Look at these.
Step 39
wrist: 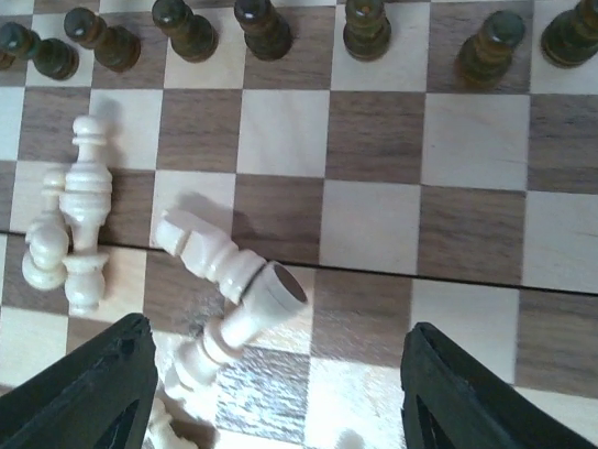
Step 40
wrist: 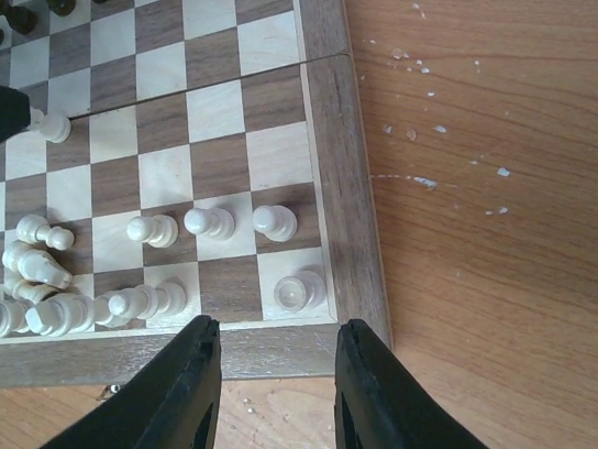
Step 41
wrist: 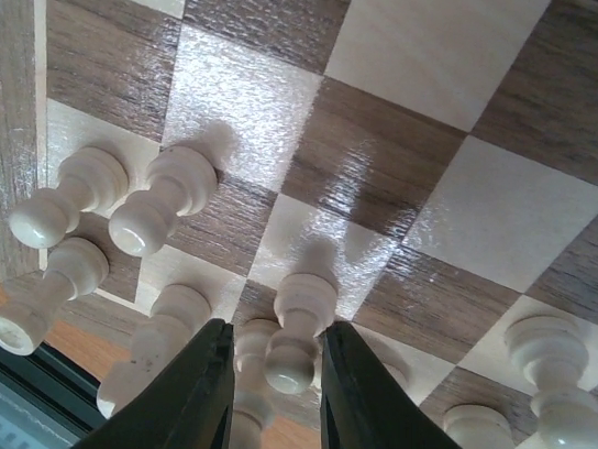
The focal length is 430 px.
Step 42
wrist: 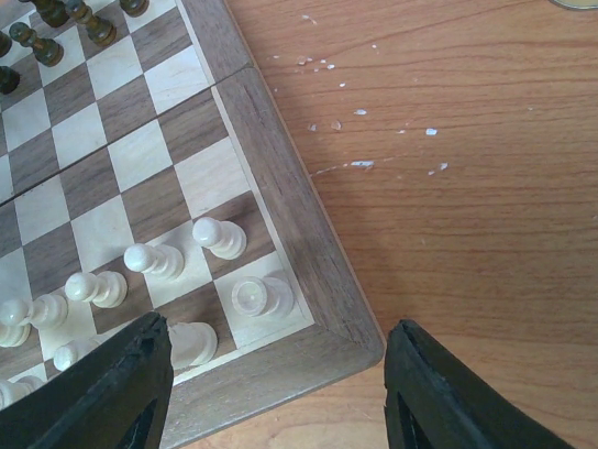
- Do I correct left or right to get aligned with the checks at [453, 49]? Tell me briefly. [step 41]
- Hmm, right.
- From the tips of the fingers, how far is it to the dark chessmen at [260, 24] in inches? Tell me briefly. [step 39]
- Looks like 3.5 inches.
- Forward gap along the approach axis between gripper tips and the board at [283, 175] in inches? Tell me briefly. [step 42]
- Roughly 3.9 inches ahead of the tips.
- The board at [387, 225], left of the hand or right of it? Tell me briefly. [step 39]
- Right, judging by the image.
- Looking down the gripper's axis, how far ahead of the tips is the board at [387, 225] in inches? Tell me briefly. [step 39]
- 1.9 inches or so.
